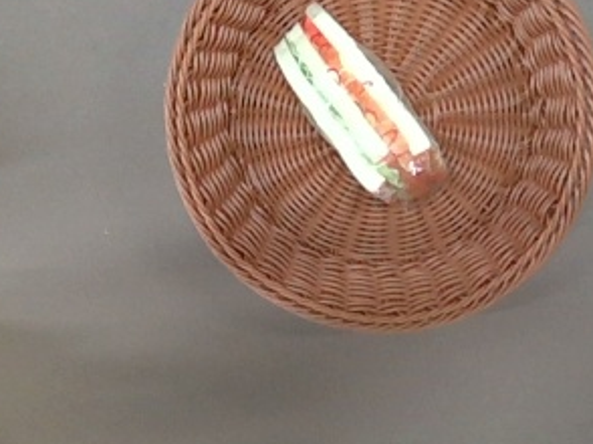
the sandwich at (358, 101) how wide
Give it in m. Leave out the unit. 0.053
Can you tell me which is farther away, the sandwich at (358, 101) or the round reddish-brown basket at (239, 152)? round reddish-brown basket
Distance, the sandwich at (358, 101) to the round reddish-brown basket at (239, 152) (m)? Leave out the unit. 0.133
